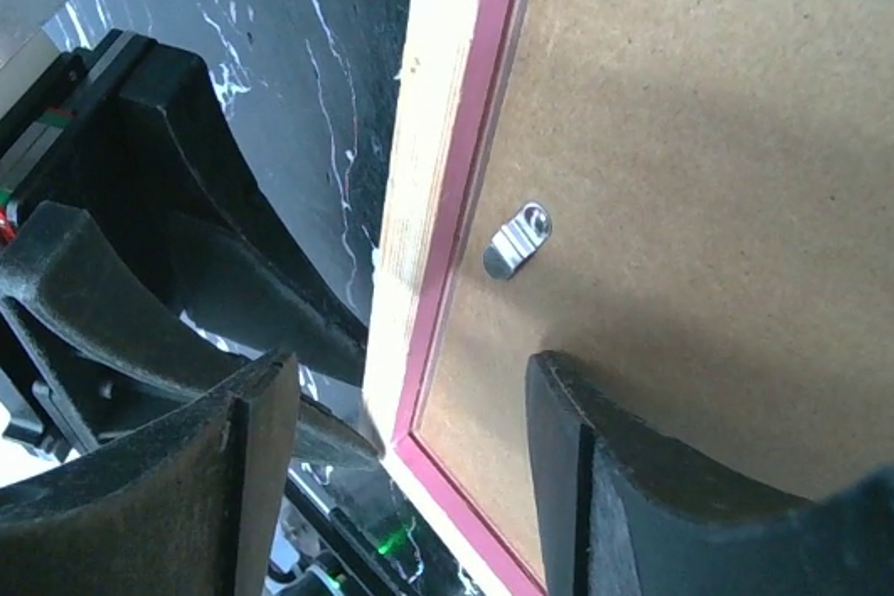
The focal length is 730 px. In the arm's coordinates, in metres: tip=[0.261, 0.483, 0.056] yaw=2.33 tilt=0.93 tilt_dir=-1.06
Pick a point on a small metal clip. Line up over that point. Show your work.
Small metal clip: at (526, 231)
Where the gripper would land: (494, 318)
Gap right in the picture ≈ 0.006 m
Gap up in the picture ≈ 0.026 m
Picture right, in the arm's axes = (cos(yaw), sin(yaw)) = (cos(2.33), sin(2.33)) = (-0.688, 0.725)
Picture up, in the arm's axes = (-sin(yaw), cos(yaw)) = (-0.725, -0.688)
Move = gap right · picture right + gap up · picture up = 0.006 · (-0.688, 0.725) + 0.026 · (-0.725, -0.688) = (-0.023, -0.014) m
Goal = tip + move = (0.261, 0.483) + (-0.023, -0.014) = (0.238, 0.469) m
Length of the move = √((-0.023)² + (-0.014)²) = 0.027 m
Already lined up (within 0.02 m)? 0.027 ≥ 0.02, so no
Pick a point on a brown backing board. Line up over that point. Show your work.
Brown backing board: at (829, 130)
Where the gripper would land: (494, 318)
Gap right in the picture ≈ 0.052 m
Gap up in the picture ≈ 0.065 m
Picture right, in the arm's axes = (cos(yaw), sin(yaw)) = (cos(2.33), sin(2.33)) = (-0.688, 0.725)
Picture up, in the arm's axes = (-sin(yaw), cos(yaw)) = (-0.725, -0.688)
Move = gap right · picture right + gap up · picture up = 0.052 · (-0.688, 0.725) + 0.065 · (-0.725, -0.688) = (-0.083, -0.007) m
Goal = tip + move = (0.261, 0.483) + (-0.083, -0.007) = (0.178, 0.476) m
Length of the move = √((-0.083)² + (-0.007)²) = 0.083 m
Already lined up (within 0.02 m)? 0.083 ≥ 0.02, so no
